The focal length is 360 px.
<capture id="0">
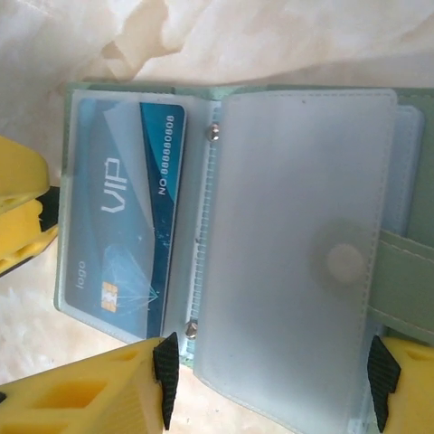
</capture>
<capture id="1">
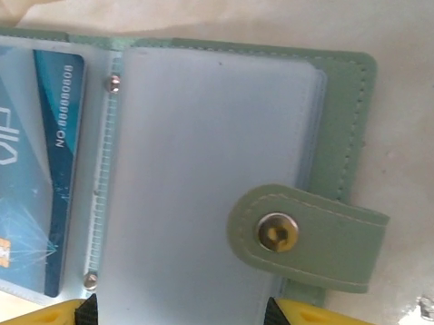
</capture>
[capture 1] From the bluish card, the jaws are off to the right as seen in the photo.
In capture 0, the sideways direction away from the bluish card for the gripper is right.
